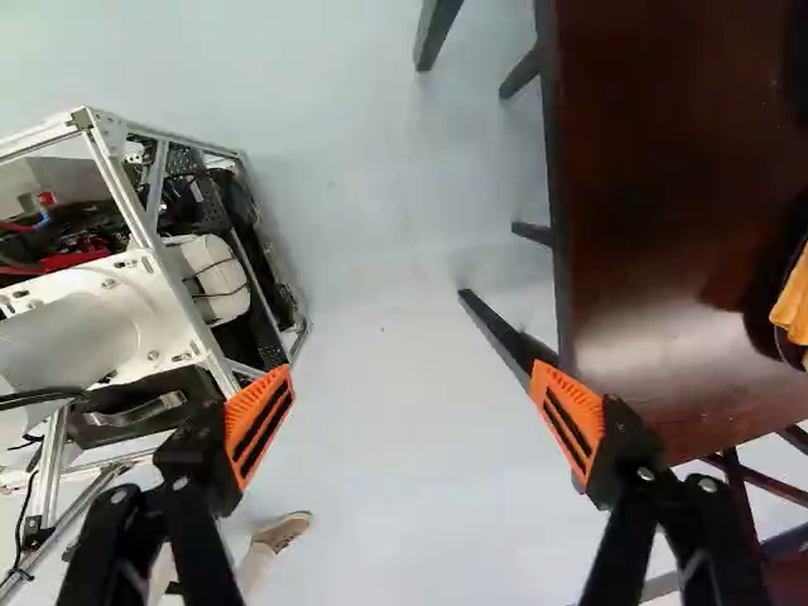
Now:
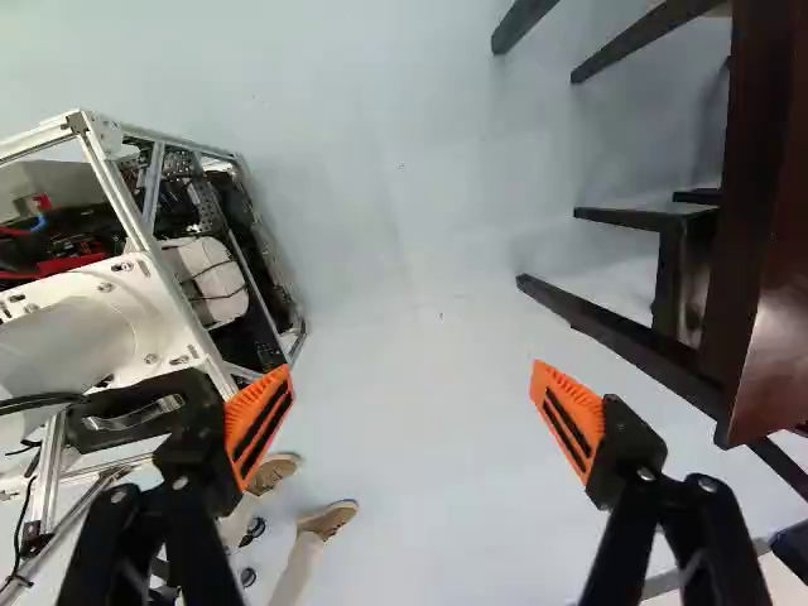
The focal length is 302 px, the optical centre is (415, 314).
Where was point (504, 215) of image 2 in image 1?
[440, 231]
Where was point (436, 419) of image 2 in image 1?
[385, 433]
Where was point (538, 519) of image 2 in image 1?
[498, 531]
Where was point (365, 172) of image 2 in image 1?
[295, 190]
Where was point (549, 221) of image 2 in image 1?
[486, 238]
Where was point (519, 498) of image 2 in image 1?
[477, 510]
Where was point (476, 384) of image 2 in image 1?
[424, 398]
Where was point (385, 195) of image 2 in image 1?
[317, 212]
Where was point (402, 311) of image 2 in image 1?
[342, 326]
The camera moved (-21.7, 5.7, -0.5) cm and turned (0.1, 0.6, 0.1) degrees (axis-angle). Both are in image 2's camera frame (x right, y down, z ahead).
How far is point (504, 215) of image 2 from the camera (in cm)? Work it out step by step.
Same point in image 1: (440, 231)
Lens distortion: small
Without the rotation = (440, 231) rotated by (-0.1, -0.6, -0.1) degrees = (437, 232)
Parallax in x = 437 - 504 = -67 px
Pixels from centre = 437 - 415 = 22 px
Depth = (focal length * move right - pixels from centre * move ahead) / parallax = (302 * (-21.7) - 22 * (-0.5)) / (-67) = (-6553.4 - (-11)) / (-67) = -6542.4 / (-67) = 97.6 cm
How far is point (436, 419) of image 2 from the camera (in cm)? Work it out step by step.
Same point in image 1: (385, 433)
Lens distortion: small
Without the rotation = (385, 433) rotated by (-0.1, -0.6, -0.1) degrees = (382, 434)
Parallax in x = 382 - 436 = -54 px
Pixels from centre = 382 - 415 = -33 px
Depth = (focal length * move right - pixels from centre * move ahead) / parallax = (302 * (-21.7) - (-33) * (-0.5)) / (-54) = (-6553.4 - 16.5) / (-54) = -6569.9 / (-54) = 121.7 cm
